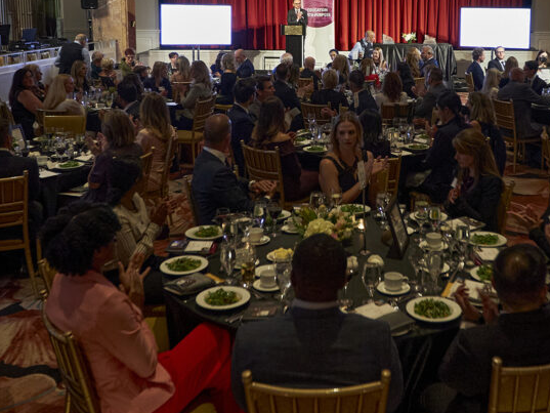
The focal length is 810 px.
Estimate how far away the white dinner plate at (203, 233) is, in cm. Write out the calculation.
Endpoints: (184, 234), (222, 231)
True size: about 20.0 cm
Size in pixels = sqrt((222 - 184)^2 + (234 - 231)^2) = 38 px
Distance from the camera = focal length * true size / size in pixels = 810 * 20.0 / 38 = 426.3 cm
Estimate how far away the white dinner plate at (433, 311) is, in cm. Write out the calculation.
Endpoints: (405, 310), (461, 310)
True size: about 21.7 cm
Size in pixels = 461 - 405 = 56 px
Distance from the camera = focal length * true size / size in pixels = 810 * 21.7 / 56 = 313.9 cm
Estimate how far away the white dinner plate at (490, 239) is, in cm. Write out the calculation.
Endpoints: (469, 238), (507, 239)
True size: about 18.9 cm
Size in pixels = sqrt((507 - 469)^2 + (239 - 238)^2) = 38 px
Distance from the camera = focal length * true size / size in pixels = 810 * 18.9 / 38 = 402.9 cm
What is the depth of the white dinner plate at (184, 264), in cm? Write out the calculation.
Endpoints: (159, 270), (208, 260)
True size: about 22.5 cm
Size in pixels = sqrt((208 - 159)^2 + (270 - 260)^2) = 50 px
Distance from the camera = focal length * true size / size in pixels = 810 * 22.5 / 50 = 364.5 cm
